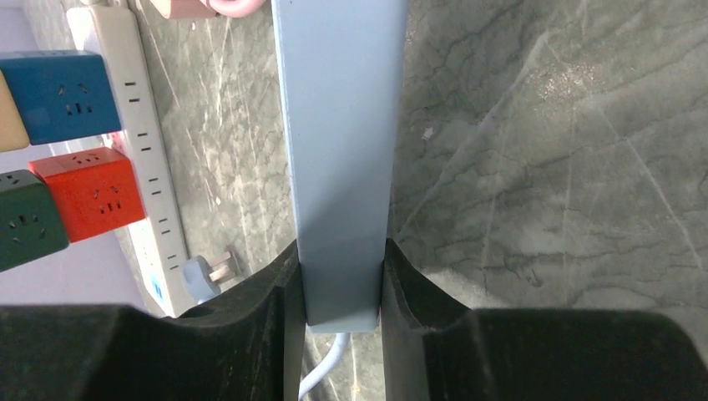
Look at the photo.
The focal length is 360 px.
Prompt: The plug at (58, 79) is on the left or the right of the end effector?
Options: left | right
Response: left

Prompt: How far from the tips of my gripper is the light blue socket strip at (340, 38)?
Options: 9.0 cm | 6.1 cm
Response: 9.0 cm

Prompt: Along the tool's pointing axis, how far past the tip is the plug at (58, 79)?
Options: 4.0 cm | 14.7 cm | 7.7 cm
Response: 14.7 cm

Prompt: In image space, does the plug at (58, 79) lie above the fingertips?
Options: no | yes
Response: yes

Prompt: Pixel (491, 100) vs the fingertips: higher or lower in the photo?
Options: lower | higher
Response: higher

